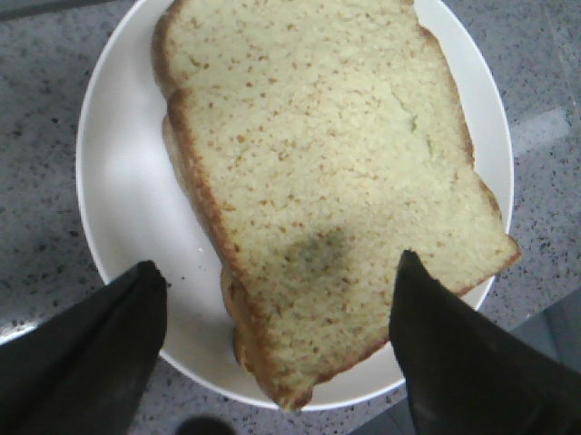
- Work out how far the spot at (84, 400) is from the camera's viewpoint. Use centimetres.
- 7.6 cm.
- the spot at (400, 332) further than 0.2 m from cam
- nope
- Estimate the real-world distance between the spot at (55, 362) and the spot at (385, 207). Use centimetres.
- About 12.0 cm.
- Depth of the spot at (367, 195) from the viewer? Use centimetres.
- That's 16.1 cm.
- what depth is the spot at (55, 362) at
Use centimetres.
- 6.8 cm or so.
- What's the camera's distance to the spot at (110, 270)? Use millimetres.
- Estimated at 148 mm.
